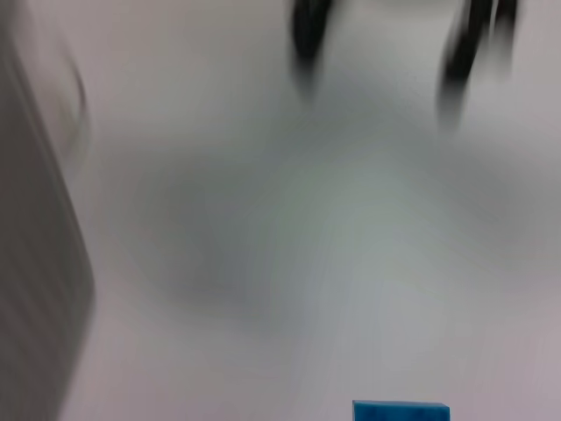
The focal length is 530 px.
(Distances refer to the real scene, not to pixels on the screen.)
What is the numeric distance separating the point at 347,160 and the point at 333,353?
0.441 feet

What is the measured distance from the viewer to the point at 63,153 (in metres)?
0.360

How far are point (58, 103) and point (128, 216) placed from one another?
0.101m

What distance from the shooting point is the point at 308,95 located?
396 millimetres

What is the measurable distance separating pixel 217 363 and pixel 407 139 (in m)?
0.206

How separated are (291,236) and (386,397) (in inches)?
4.46

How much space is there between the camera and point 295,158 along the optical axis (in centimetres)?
37.4

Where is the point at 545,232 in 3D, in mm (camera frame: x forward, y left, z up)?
(369, -185, -13)

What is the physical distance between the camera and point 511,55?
0.434 m

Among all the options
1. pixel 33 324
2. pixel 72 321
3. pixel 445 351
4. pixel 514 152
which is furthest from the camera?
pixel 514 152

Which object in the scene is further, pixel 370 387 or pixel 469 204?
pixel 469 204

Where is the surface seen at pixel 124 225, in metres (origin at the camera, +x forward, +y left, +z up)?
(0.343, 0.096, -0.008)

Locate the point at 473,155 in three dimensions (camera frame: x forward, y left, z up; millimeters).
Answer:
(388, -144, 42)

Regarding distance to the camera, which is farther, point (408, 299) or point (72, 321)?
point (408, 299)

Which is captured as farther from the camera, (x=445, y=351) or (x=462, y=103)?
(x=462, y=103)

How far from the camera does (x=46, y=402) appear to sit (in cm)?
26.6

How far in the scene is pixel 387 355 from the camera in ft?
1.063

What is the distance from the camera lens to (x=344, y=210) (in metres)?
0.362

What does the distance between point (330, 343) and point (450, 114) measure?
7.74 inches

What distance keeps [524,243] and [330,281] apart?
13.7 centimetres

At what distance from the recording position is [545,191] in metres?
0.382

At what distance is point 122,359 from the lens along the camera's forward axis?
309mm

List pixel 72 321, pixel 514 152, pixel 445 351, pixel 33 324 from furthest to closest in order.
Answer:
pixel 514 152, pixel 445 351, pixel 72 321, pixel 33 324
